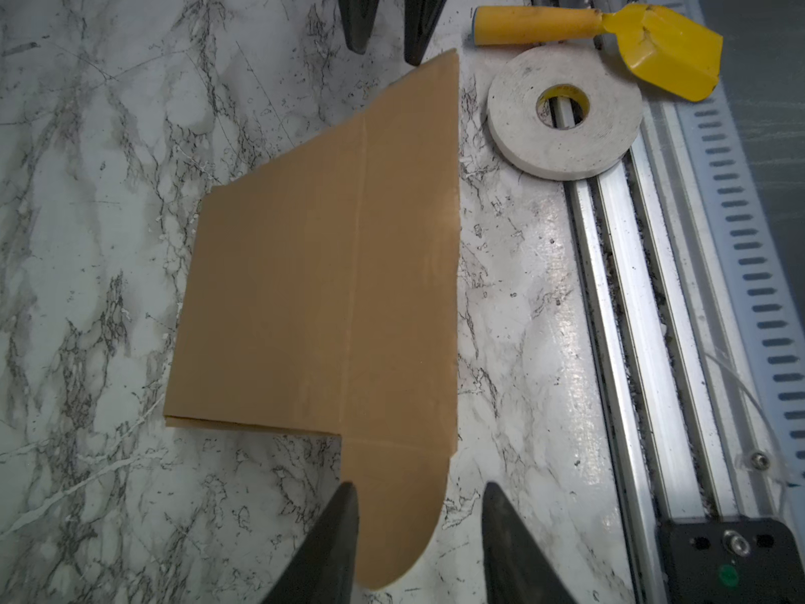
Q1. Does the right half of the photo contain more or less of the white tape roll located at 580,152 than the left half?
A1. more

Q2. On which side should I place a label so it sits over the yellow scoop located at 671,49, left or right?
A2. right

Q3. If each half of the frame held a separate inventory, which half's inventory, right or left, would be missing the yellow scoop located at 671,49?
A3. left

